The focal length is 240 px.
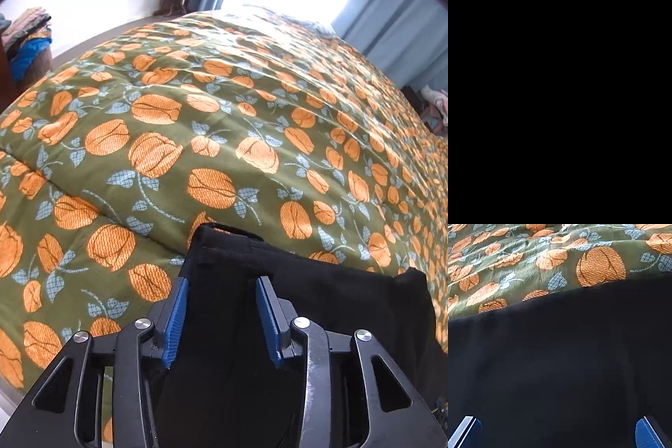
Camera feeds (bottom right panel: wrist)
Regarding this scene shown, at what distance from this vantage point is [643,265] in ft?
0.676

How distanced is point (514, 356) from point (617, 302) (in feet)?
0.280

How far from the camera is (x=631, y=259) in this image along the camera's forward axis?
21.2cm

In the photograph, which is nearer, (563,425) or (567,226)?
(563,425)

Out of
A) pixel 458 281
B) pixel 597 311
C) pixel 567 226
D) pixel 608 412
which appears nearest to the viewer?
pixel 608 412

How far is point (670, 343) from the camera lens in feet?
0.455

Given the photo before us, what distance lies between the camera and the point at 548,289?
225mm

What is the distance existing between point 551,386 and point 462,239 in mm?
392

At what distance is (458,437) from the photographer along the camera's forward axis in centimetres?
8.8

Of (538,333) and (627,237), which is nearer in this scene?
(538,333)

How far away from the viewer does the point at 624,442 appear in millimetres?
113

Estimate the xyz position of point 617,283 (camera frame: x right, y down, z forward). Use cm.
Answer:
(4.6, -4.3, 18.8)

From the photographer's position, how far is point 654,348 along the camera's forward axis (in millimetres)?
140

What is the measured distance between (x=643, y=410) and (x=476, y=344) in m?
0.141

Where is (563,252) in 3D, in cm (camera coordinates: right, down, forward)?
(0.4, -8.9, 24.6)

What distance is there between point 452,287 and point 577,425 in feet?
0.815

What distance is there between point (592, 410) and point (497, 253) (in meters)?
0.280

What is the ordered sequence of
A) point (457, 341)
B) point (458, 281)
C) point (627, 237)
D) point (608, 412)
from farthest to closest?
point (458, 281) > point (627, 237) > point (457, 341) > point (608, 412)

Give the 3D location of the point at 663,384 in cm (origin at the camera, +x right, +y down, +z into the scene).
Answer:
(5.8, 2.6, 12.3)

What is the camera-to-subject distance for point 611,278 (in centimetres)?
21.4

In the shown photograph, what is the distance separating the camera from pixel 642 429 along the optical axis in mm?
100

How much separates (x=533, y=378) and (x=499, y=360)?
0.115 feet

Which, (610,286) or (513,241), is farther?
(513,241)
